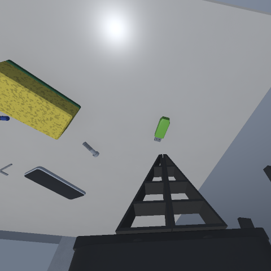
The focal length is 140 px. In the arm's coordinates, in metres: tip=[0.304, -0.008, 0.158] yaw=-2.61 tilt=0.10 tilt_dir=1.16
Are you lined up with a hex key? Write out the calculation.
Hex key: pixel (3, 168)
Where the gripper would land: (162, 96)
Gap right in the picture ≈ -0.381 m
Gap up in the picture ≈ -0.197 m
Picture right, in the arm's axes = (cos(yaw), sin(yaw)) = (cos(-2.61), sin(-2.61)) = (-0.862, -0.507)
Picture up, in the arm's axes = (-sin(yaw), cos(yaw)) = (0.507, -0.862)
Move = gap right × picture right + gap up × picture up = -0.381 × (-0.862, -0.507) + (-0.197) × (0.507, -0.862) = (0.229, 0.363) m
Goal = tip + move = (0.304, -0.008) + (0.229, 0.363) = (0.533, 0.355) m
Length of the move = √(0.229² + 0.363²) = 0.429 m
Lined up (within 0.02 m)? 0.429 ≥ 0.02, so no
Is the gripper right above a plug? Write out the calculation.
Plug: pixel (161, 128)
Where the gripper would land: (162, 96)
Gap right in the picture ≈ 0.000 m
Gap up in the picture ≈ -0.053 m
Picture right, in the arm's axes = (cos(yaw), sin(yaw)) = (cos(-2.61), sin(-2.61)) = (-0.862, -0.507)
Picture up, in the arm's axes = (-sin(yaw), cos(yaw)) = (0.507, -0.862)
Move = gap right × picture right + gap up × picture up = 0.000 × (-0.862, -0.507) + (-0.053) × (0.507, -0.862) = (-0.027, 0.046) m
Goal = tip + move = (0.304, -0.008) + (-0.027, 0.046) = (0.277, 0.038) m
Length of the move = √((-0.027)² + 0.046²) = 0.053 m
Lined up (within 0.02 m)? 0.053 ≥ 0.02, so no
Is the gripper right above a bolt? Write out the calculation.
Bolt: pixel (91, 149)
Where the gripper would land: (162, 96)
Gap right in the picture ≈ -0.139 m
Gap up in the picture ≈ -0.113 m
Picture right, in the arm's axes = (cos(yaw), sin(yaw)) = (cos(-2.61), sin(-2.61)) = (-0.862, -0.507)
Picture up, in the arm's axes = (-sin(yaw), cos(yaw)) = (0.507, -0.862)
Move = gap right × picture right + gap up × picture up = -0.139 × (-0.862, -0.507) + (-0.113) × (0.507, -0.862) = (0.063, 0.168) m
Goal = tip + move = (0.304, -0.008) + (0.063, 0.168) = (0.367, 0.160) m
Length of the move = √(0.063² + 0.168²) = 0.179 m
Lined up (within 0.02 m)? 0.179 ≥ 0.02, so no
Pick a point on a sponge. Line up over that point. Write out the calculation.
Sponge: pixel (28, 99)
Where the gripper would land: (162, 96)
Gap right in the picture ≈ -0.180 m
Gap up in the picture ≈ 0.007 m (measured in the arm's xy plane; from this camera angle, the point appears below the landing spot)
Picture right, in the arm's axes = (cos(yaw), sin(yaw)) = (cos(-2.61), sin(-2.61)) = (-0.862, -0.507)
Picture up, in the arm's axes = (-sin(yaw), cos(yaw)) = (0.507, -0.862)
Move = gap right × picture right + gap up × picture up = -0.180 × (-0.862, -0.507) + 0.007 × (0.507, -0.862) = (0.159, 0.085) m
Goal = tip + move = (0.304, -0.008) + (0.159, 0.085) = (0.463, 0.077) m
Length of the move = √(0.159² + 0.085²) = 0.180 m
Lined up before moving (within 0.02 m)? 0.180 ≥ 0.02, so no
